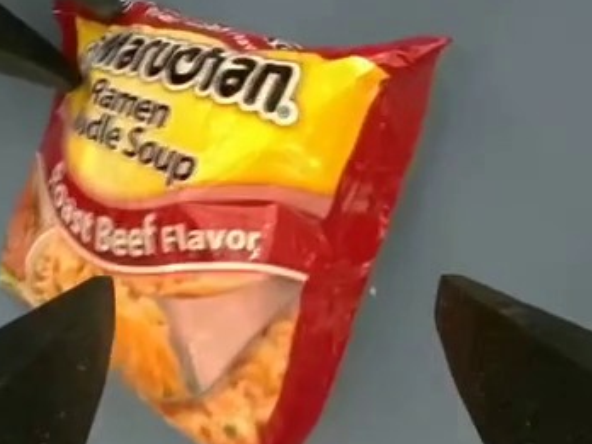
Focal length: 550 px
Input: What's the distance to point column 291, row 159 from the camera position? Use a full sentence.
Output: The distance between the camera and point column 291, row 159 comes out to 12.8 centimeters.
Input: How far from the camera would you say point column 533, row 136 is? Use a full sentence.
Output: Point column 533, row 136 appears at a camera distance of 13.9 centimeters.
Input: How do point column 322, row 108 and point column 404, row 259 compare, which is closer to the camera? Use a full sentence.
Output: Of point column 322, row 108 and point column 404, row 259, the lower depth value goes to point column 322, row 108.
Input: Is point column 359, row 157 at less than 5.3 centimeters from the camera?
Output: nope
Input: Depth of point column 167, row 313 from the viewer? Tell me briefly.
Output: The depth at point column 167, row 313 is 14.0 centimeters.
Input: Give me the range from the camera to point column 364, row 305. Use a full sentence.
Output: In camera coordinates, point column 364, row 305 has a depth of 15.7 centimeters.
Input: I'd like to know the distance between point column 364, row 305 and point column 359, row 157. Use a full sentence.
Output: Point column 364, row 305 and point column 359, row 157 are 4.9 centimeters apart.
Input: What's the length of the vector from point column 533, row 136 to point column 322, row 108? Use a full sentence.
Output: Point column 533, row 136 and point column 322, row 108 sit about 5.3 centimeters from each other.
